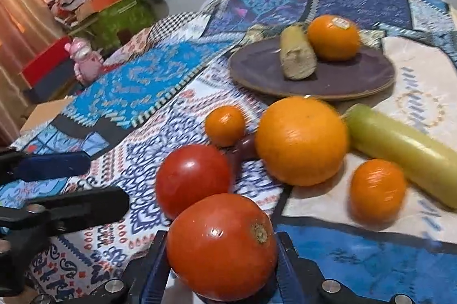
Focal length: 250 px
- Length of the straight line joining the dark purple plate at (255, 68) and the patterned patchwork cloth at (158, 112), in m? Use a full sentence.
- In the real scene, the dark purple plate at (255, 68) and the patterned patchwork cloth at (158, 112) are separated by 0.121 m, point to point.
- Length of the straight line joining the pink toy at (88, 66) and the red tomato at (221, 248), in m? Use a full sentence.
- In the real scene, the pink toy at (88, 66) and the red tomato at (221, 248) are separated by 1.040 m, point to point.
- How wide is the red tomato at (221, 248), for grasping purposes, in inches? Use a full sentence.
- The true width of the red tomato at (221, 248) is 1.7 in.
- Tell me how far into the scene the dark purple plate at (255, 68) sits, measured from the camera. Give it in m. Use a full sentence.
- The camera is separated from the dark purple plate at (255, 68) by 0.268 m.
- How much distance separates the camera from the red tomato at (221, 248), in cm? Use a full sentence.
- Measured from the camera, the red tomato at (221, 248) is 8.8 cm away.
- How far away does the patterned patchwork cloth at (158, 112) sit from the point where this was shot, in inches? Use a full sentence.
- The camera sees the patterned patchwork cloth at (158, 112) at a depth of 10.0 in.
